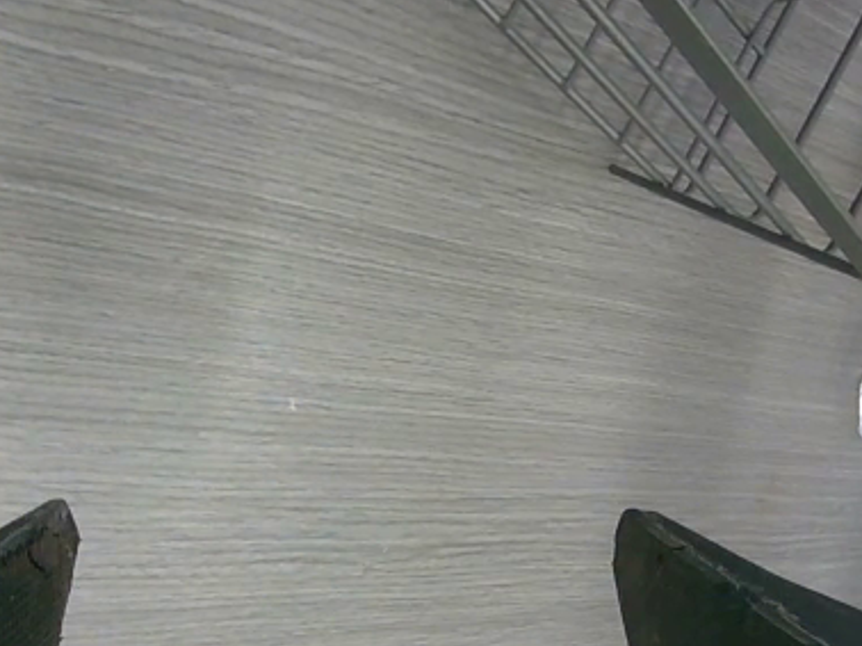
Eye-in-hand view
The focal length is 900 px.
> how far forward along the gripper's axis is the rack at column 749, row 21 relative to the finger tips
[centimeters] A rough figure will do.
26 centimeters
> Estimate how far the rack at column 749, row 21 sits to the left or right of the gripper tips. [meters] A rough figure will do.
0.15 meters to the right
